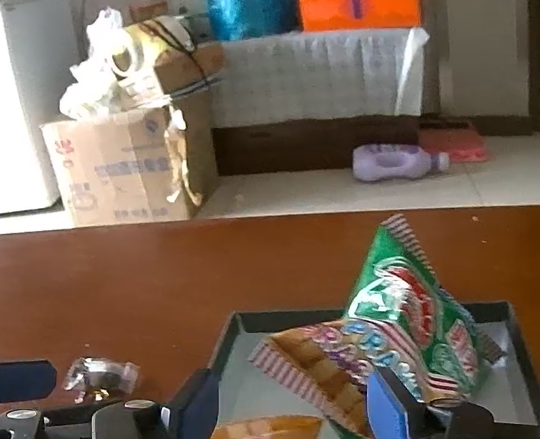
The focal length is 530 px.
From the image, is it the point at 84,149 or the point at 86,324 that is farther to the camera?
the point at 84,149

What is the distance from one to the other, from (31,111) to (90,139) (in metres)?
0.430

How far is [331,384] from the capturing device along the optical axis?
0.205 metres

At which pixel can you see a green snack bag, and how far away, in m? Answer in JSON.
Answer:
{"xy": [416, 326], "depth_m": 0.223}

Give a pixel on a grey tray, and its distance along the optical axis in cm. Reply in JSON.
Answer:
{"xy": [522, 370], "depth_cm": 25.4}

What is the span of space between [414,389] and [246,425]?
0.073 meters

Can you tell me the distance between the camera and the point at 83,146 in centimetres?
166.4

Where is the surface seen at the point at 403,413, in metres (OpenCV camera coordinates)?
(0.027, 0.039, 0.100)

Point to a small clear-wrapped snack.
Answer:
(101,376)

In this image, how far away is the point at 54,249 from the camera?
1.812 feet

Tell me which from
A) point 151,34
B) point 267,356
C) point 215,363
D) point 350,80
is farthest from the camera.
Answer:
point 350,80

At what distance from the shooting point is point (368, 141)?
1.888 meters

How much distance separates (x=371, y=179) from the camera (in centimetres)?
178.7

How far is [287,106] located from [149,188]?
58.0 cm

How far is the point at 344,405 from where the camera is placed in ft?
0.667

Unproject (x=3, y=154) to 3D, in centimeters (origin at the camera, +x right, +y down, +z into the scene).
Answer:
(-104.4, -26.6, 190.3)

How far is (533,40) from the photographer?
2.000 meters

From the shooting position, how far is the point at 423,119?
84.43 inches

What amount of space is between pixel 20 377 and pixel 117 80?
156.3 cm

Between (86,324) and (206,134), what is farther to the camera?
(206,134)
